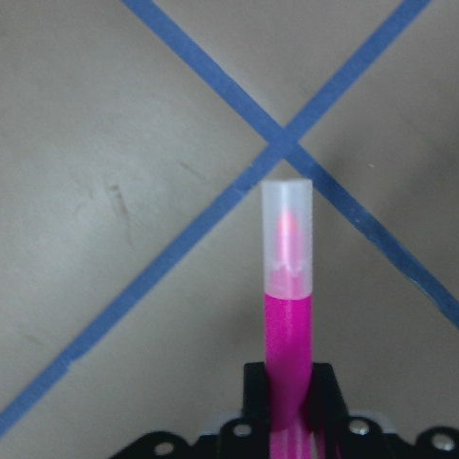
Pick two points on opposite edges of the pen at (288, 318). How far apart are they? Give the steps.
Real size ≈ 1.5 cm
Edges: (265, 318), (311, 318)
Size in pixels = 311 − 265 = 46 px
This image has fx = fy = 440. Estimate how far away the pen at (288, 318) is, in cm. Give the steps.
Depth = focal length × real size ÷ size in pixels = 440 × 1.5 ÷ 46 = 14.3 cm
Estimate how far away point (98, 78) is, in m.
0.211
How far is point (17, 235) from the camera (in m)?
0.221
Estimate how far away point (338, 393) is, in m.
0.134
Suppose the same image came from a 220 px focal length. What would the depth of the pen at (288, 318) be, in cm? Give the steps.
Depth = focal length × real size ÷ size in pixels = 220 × 1.5 ÷ 46 = 7.2 cm
